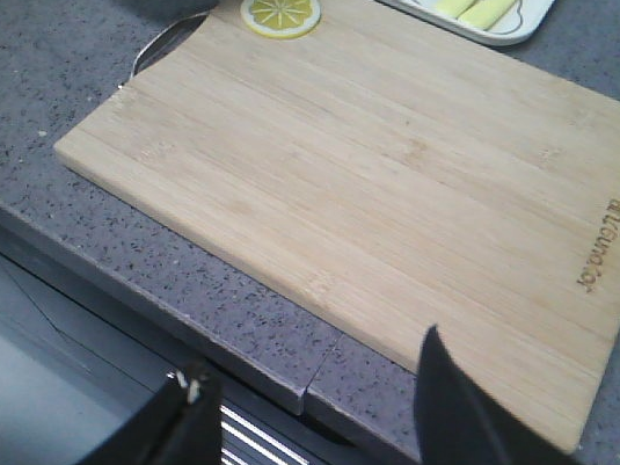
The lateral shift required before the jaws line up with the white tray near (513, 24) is 15.6cm right.
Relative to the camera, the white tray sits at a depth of 44.3cm.
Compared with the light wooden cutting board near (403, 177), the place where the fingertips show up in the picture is lower.
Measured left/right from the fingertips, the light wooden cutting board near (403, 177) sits 5.6cm right.
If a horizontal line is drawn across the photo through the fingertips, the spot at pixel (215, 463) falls below it.
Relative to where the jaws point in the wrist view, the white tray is 7.3cm up.
